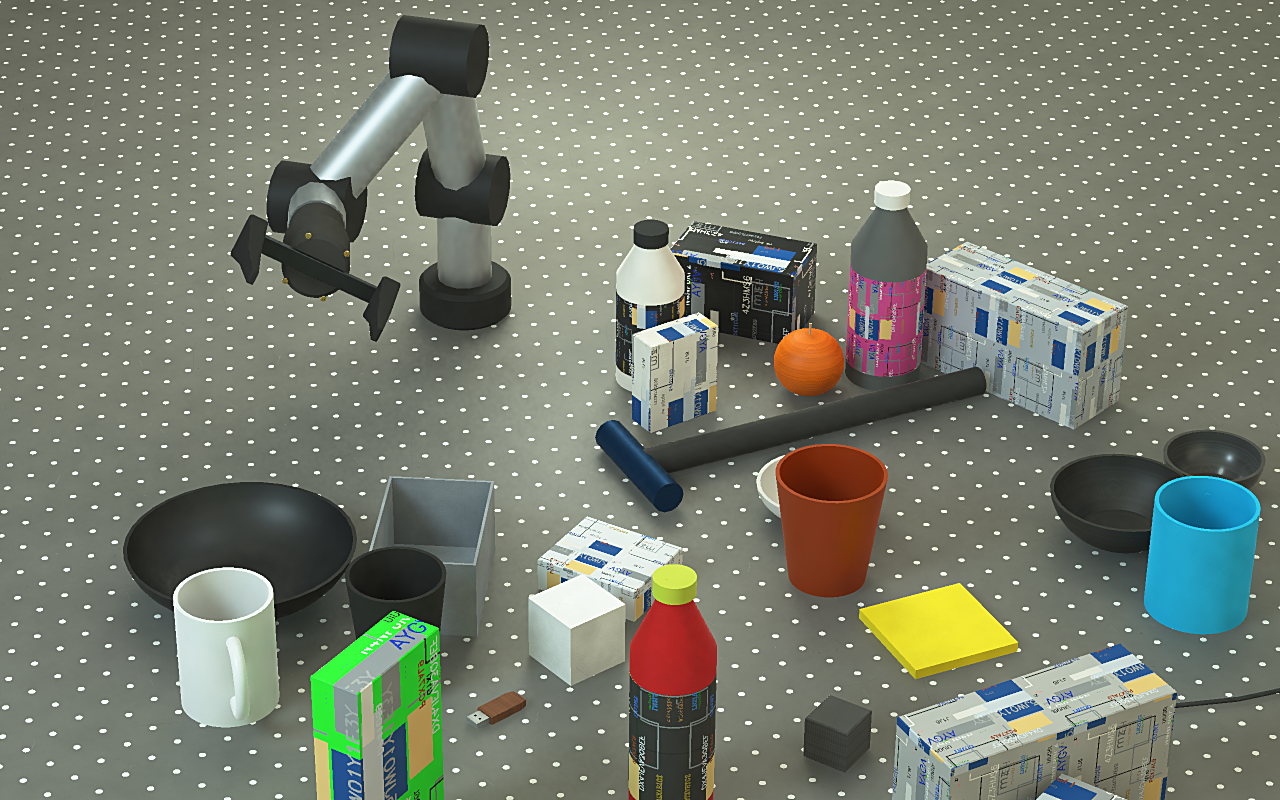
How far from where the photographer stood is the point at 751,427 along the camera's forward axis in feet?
8.56

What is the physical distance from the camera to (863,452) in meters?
2.44

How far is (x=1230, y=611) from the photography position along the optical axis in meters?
2.39

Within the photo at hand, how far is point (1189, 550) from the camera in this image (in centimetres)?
236.4

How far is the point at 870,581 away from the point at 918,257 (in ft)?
1.10

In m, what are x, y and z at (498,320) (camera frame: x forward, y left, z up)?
(2.804, 0.126, 0.071)

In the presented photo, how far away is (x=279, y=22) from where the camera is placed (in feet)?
11.09

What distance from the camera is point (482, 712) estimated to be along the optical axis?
229.4 cm

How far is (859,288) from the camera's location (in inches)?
105.25

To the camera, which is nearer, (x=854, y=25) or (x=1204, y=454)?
(x=1204, y=454)

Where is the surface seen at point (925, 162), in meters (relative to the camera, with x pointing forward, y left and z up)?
(3.098, -0.282, 0.234)

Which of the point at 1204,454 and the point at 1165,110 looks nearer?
the point at 1204,454

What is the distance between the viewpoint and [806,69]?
328.6 centimetres

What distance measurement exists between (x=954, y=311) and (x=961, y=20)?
30.63 inches

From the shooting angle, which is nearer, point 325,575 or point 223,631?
point 223,631

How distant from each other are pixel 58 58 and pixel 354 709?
56.76 inches

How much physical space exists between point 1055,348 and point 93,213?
0.95 metres
